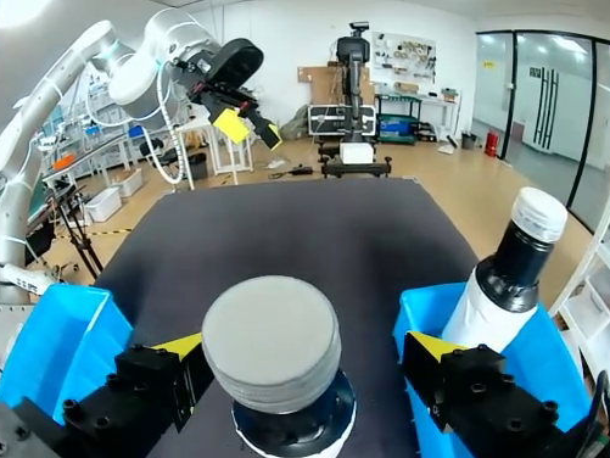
**Question:** Camera distance of the cap at (x=272, y=341)? Reply in plain English.
**Answer:** The camera is 2.3 in from the cap at (x=272, y=341).

**Question:** Next: pixel (x=307, y=224) or pixel (x=285, y=189), which is closer to the camera? Reply in plain English.
**Answer:** It looks like pixel (x=307, y=224) is nearer.

**Question:** distance camera pixel (x=325, y=39)
Reply in plain English.
**Answer:** About 124.5 in from the camera.

**Question:** Assess if pixel (x=409, y=406) is at a larger distance from the camera than pixel (x=279, y=433).
**Answer:** Yes

**Question:** please estimate depth for pixel (x=340, y=112)
Reply in plain English.
**Answer:** The camera is 125.1 in from pixel (x=340, y=112).

**Question:** How far away does pixel (x=206, y=212) sit from the point where this was shot? Reply in plain English.
**Answer:** Its depth is about 20.8 in.

**Question:** Distance of pixel (x=206, y=212) relative to the cap at (x=272, y=341)? Reply in plain English.
**Answer:** It comes to 20.3 in.

